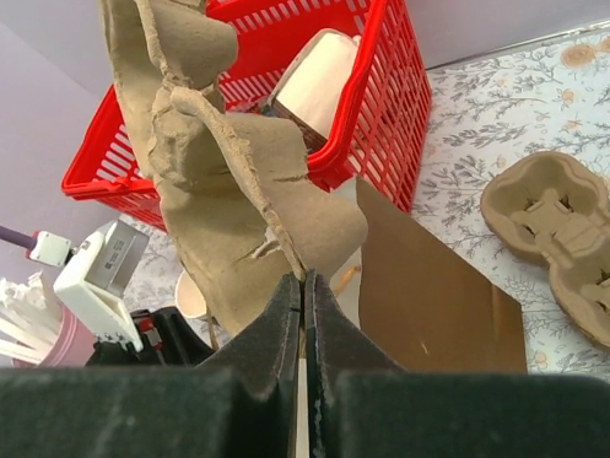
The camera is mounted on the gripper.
- Between point column 302, row 262 and point column 258, row 367, what's closest to the camera?
= point column 258, row 367
- Between point column 31, row 316 and point column 76, row 311, what's closest to the camera?
= point column 76, row 311
- Between point column 125, row 71 and point column 293, row 240, what's closest to the camera?
= point column 293, row 240
- Camera distance of point column 210, row 257, in cm? Leave out the unit.
= 21.7
- What's the distance between point column 258, row 367 and point column 302, row 262, in cm? Leave out the unit.
= 6.5
- Distance of point column 210, row 257 relative to point column 293, row 240, in cm? Leave out the unit.
= 8.3
